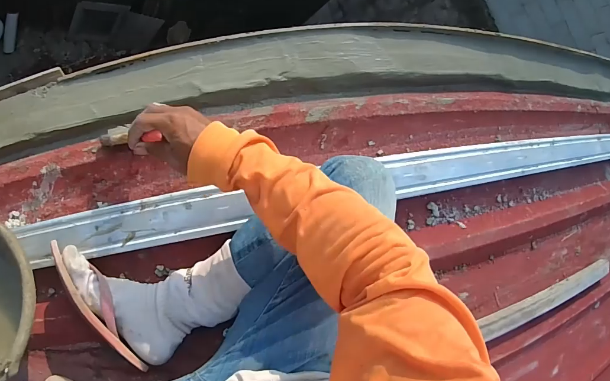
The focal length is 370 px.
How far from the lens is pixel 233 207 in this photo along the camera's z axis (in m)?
0.528

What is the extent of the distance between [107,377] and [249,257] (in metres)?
0.344

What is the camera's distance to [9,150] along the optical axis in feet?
1.541

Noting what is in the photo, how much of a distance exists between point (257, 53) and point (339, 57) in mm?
140

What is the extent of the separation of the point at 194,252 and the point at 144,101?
10.11 inches

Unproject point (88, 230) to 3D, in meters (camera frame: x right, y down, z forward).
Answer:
(-0.322, 0.056, 0.474)

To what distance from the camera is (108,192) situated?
0.523 metres

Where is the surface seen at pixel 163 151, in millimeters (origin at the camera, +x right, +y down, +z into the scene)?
(-150, -44, 369)

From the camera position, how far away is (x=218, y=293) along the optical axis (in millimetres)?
463

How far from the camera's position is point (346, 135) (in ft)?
2.045

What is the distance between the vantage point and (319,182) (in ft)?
1.133

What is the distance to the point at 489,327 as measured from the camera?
2.072 ft

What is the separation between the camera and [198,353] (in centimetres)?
53.1

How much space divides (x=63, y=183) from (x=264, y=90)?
14.56 inches

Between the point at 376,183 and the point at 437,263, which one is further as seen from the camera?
the point at 437,263

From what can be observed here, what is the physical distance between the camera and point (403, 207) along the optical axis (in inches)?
25.58

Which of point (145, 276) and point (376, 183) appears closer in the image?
point (376, 183)

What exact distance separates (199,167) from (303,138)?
0.271 meters

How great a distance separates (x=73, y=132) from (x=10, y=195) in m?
0.159

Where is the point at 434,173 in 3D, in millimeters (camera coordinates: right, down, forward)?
(232, -34, 621)
